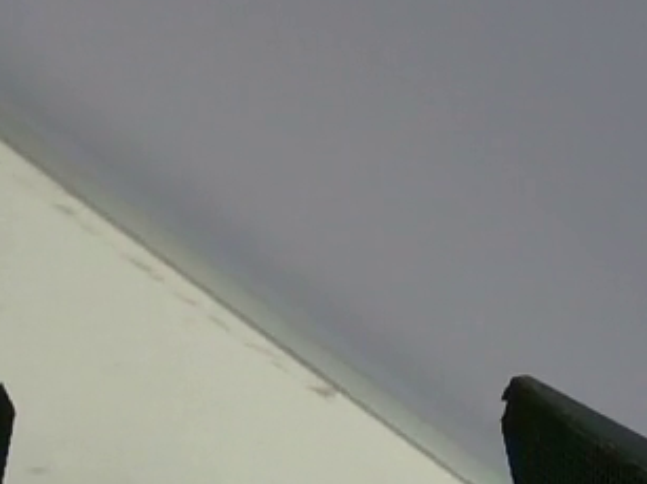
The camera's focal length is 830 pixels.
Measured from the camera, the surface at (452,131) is 18.9 in away.
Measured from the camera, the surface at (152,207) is 24.8 in away.
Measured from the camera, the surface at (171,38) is 21.6 in away.
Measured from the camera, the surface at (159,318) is 22.3 in away.
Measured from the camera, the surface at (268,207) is 22.7 in away.
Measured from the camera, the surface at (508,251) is 19.7 in away.
